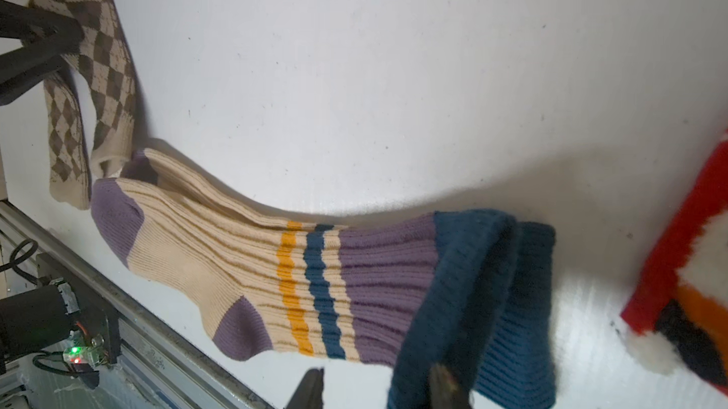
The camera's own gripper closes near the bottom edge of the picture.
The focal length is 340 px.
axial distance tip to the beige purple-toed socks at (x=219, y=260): 0.120 m
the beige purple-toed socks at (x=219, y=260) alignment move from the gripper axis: 0.097 m left / 0.046 m down
